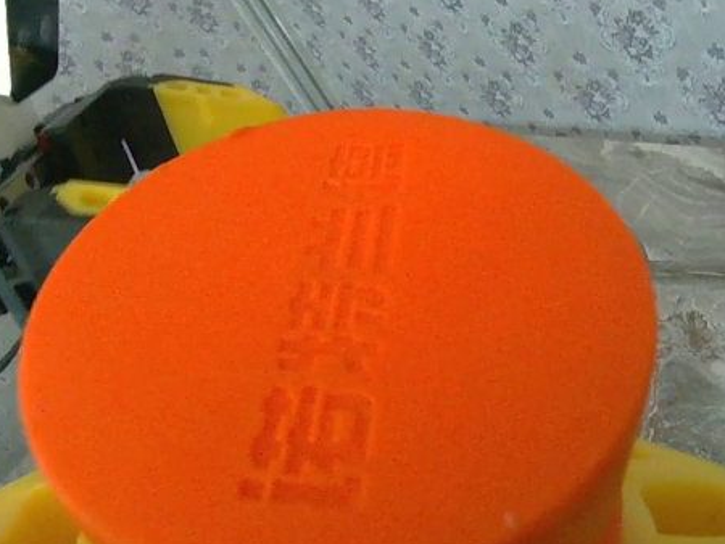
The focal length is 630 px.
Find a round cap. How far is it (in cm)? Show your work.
Location: (339, 362)
Opposite edges: (21, 357), (653, 357)
Size in pixels = 653 - 21 = 632 px
Real size ≈ 5.1 cm
Distance from the camera = focal length · real size / size in pixels = 630 · 5.1 / 632 = 5.1 cm
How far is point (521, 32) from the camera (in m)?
0.58
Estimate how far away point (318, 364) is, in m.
0.05
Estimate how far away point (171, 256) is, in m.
0.06
